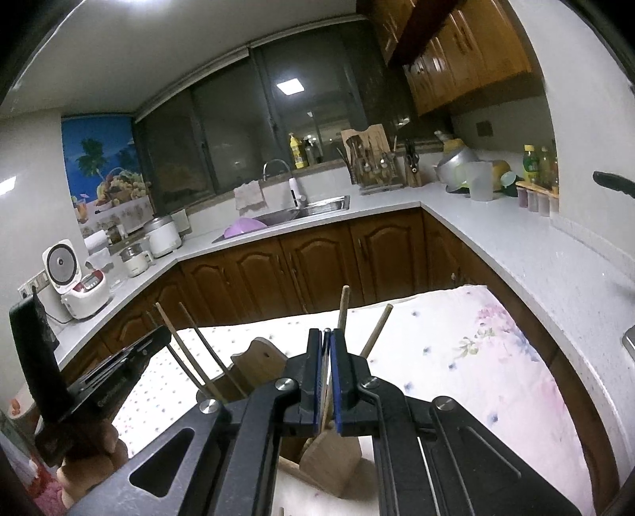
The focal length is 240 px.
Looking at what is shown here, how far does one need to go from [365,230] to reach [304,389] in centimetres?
111.4

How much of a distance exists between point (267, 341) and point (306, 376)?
12.0cm

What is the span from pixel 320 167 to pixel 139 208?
1.657 meters

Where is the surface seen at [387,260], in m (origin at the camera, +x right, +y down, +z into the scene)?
(0.327, -0.057, 1.200)

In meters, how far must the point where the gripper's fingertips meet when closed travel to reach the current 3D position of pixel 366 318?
0.344

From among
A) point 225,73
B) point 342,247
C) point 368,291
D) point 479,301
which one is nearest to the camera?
point 479,301

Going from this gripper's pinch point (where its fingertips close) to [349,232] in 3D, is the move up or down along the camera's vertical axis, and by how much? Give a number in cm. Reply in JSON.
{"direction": "up", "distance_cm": 22.9}

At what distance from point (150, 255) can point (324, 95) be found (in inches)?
65.24

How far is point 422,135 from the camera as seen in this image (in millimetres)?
1463

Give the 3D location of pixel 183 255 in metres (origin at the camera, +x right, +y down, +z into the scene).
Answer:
(-0.862, -0.107, 1.337)

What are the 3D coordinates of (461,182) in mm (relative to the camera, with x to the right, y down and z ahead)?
(624, -403, 915)

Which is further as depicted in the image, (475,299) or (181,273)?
(181,273)

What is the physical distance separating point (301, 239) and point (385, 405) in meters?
1.156

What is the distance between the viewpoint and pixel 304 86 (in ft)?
4.718

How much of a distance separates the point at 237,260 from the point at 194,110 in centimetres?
150.4

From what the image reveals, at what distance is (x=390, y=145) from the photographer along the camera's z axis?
54.58 inches

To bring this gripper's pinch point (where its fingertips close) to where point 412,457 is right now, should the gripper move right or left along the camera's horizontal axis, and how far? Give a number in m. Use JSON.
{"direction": "right", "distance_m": 0.022}

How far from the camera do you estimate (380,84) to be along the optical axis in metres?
1.358

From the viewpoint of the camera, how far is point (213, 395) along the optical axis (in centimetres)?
21.9

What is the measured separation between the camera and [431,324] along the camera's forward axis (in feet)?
1.296

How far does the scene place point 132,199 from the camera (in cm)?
161.3

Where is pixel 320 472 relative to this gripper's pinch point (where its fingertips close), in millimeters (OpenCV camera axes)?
(-3, 123, 17)

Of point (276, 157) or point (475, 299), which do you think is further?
point (276, 157)

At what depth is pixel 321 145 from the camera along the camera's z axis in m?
1.608

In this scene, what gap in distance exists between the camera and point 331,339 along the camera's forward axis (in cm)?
11.3

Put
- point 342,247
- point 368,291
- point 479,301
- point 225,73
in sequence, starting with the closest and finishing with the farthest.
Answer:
point 479,301
point 342,247
point 368,291
point 225,73

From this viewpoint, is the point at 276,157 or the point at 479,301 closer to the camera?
the point at 479,301
